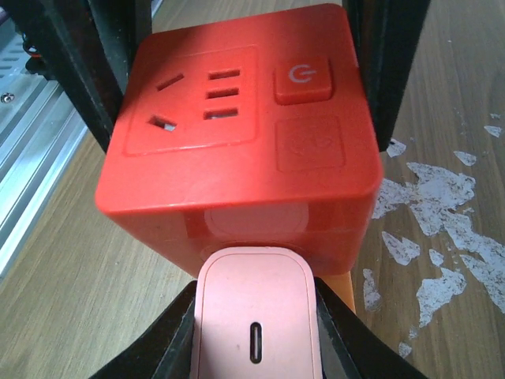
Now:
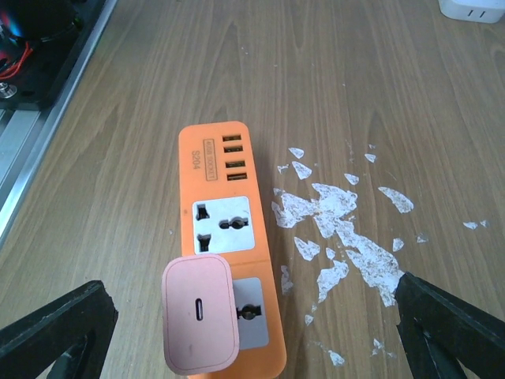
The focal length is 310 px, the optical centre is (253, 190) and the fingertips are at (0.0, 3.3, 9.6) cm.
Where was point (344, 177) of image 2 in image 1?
[454, 155]
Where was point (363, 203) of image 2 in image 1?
[485, 191]
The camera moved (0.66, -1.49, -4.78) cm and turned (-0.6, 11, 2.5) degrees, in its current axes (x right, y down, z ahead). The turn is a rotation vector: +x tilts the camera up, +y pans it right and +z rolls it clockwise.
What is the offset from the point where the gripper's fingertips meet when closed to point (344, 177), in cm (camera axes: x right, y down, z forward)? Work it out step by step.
Same point in image 1: (454, 155)
Lens distortion: small
With the camera's turn undone = (454, 155) rotated by (0.6, -11, -2.5) degrees = (377, 148)
Shift in x = 377 - 344 = 33 px
Pixels from centre = 377 - 253 = 124 px
Depth = (focal length × move right - pixels from centre × move ahead) / shift = (310 × 0.66 - 124 × (-4.78)) / 33 = (204.6 - (-592.72)) / 33 = 797.32 / 33 = 24.2 cm
Right of the camera = (x - centre x) × depth / focal length = (344 - 253) × 24.2 / 310 = 7.1 cm
Down from the camera = (y - centre y) × depth / focal length = (177 - 190) × 24.2 / 310 = -1.0 cm
Offset = (right, down, depth) - fingertips = (7.1, -1.0, 24.2) - (0.0, 3.3, 9.6) = (7.1, -4.3, 14.6) cm
Between the fingers? no
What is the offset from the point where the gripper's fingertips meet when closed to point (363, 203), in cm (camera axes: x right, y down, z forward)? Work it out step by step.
Same point in image 1: (485, 191)
Lens distortion: small
With the camera's turn undone = (485, 191) rotated by (0.6, -11, -2.5) degrees = (403, 180)
Shift in x = 403 - 363 = 40 px
Pixels from centre = 403 - 253 = 150 px
Depth = (focal length × move right - pixels from centre × move ahead) / shift = (310 × 0.66 - 150 × (-4.78)) / 40 = (204.6 - (-717)) / 40 = 921.6 / 40 = 23.0 cm
Right of the camera = (x - centre x) × depth / focal length = (363 - 253) × 23.0 / 310 = 8.2 cm
Down from the camera = (y - centre y) × depth / focal length = (203 - 190) × 23.0 / 310 = 1.0 cm
Offset = (right, down, depth) - fingertips = (8.2, 1.0, 23.0) - (0.0, 3.3, 9.6) = (8.2, -2.3, 13.4) cm
Between the fingers? no
